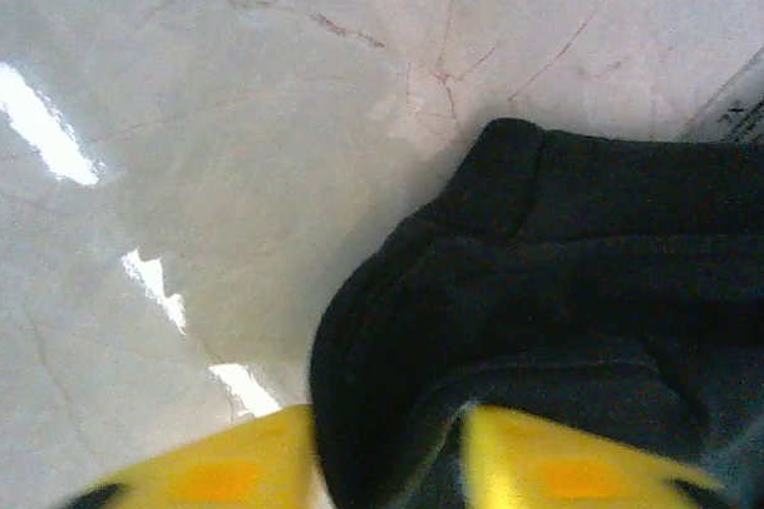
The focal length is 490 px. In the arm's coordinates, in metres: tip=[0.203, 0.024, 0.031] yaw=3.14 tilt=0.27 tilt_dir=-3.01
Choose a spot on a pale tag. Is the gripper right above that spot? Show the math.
Pale tag: at (750, 113)
Spot straight below the gripper: (393, 431)
Offset right in the picture ≈ 0.082 m
Offset up in the picture ≈ 0.053 m
Picture right, in the arm's axes = (cos(yaw), sin(yaw)) = (cos(3.14), sin(3.14)) = (-1.000, 0.002)
Picture up, in the arm's axes = (-sin(yaw), cos(yaw)) = (-0.002, -1.000)
Move = offset right * picture right + offset up * picture up = 0.082 * (-1.000, 0.002) + 0.053 * (-0.002, -1.000) = (-0.082, -0.053) m
New position = tip + move = (0.203, 0.024) + (-0.082, -0.053) = (0.121, -0.029) m
Distance to move = sqrt((-0.082)^2 + (-0.053)^2) = 0.098 m
Lined up (within 0.02 m)? 0.098 >= 0.02, so no
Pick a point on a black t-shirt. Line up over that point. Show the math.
Black t-shirt: at (599, 268)
Spot straight below the gripper: (393, 431)
Offset right in the picture ≈ 0.039 m
Offset up in the picture ≈ 0.029 m
Picture right, in the arm's axes = (cos(yaw), sin(yaw)) = (cos(3.14), sin(3.14)) = (-1.000, 0.002)
Picture up, in the arm's axes = (-sin(yaw), cos(yaw)) = (-0.002, -1.000)
Move = offset right * picture right + offset up * picture up = 0.039 * (-1.000, 0.002) + 0.029 * (-0.002, -1.000) = (-0.039, -0.029) m
New position = tip + move = (0.203, 0.024) + (-0.039, -0.029) = (0.164, -0.005) m
Distance to move = sqrt((-0.039)^2 + (-0.029)^2) = 0.049 m
Already lined up (within 0.02 m)? 0.049 >= 0.02, so no
